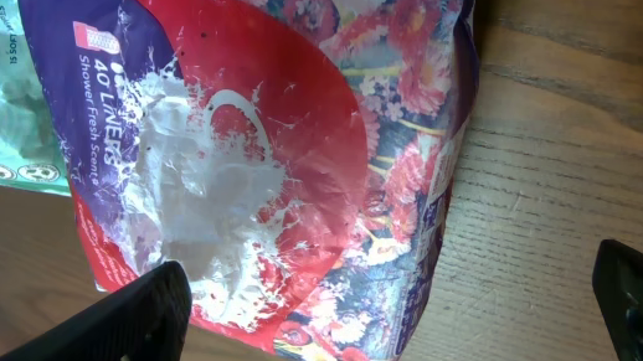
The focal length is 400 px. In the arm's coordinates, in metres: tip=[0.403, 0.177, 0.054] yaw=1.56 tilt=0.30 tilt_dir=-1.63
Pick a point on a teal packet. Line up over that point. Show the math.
Teal packet: pixel (25, 165)
Spot straight below the gripper: (386, 266)
Offset right in the image: about -0.163 m
Offset up in the image: about -0.008 m (measured in the arm's xy plane; from this camera angle, the point appears above the landing spot)
Image right, in the arm's axes = (cos(yaw), sin(yaw)) = (cos(1.56), sin(1.56)) = (0.011, 1.000)
Image up, in the arm's axes = (-sin(yaw), cos(yaw)) = (-1.000, 0.011)
Move = offset right * image right + offset up * image up = -0.163 * (0.011, 1.000) + (-0.008) * (-1.000, 0.011) = (0.006, -0.163) m
New position = tip + move = (0.403, 0.177) + (0.006, -0.163) = (0.409, 0.014) m
Distance to move = sqrt(0.006^2 + (-0.163)^2) = 0.163 m
Lined up to begin with (within 0.02 m)? 0.163 >= 0.02, so no
